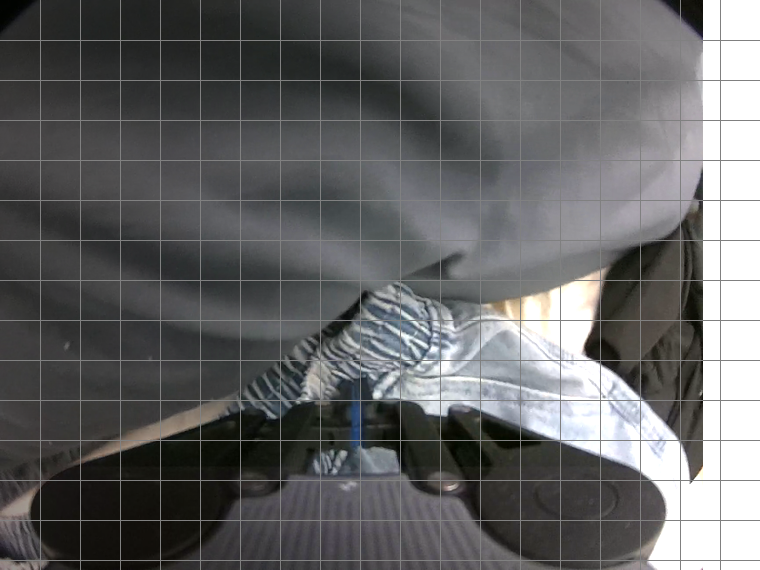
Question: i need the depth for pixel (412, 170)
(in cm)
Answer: 8.4 centimeters

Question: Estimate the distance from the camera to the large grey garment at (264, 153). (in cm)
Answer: 6.3 centimeters

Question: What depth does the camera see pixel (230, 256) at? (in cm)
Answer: 7.7 centimeters

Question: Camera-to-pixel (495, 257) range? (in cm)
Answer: 12.7 centimeters

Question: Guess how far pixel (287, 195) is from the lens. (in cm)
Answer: 7.4 centimeters

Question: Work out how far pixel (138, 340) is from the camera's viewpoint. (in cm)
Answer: 8.1 centimeters

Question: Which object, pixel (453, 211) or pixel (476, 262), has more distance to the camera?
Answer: Pixel (476, 262)

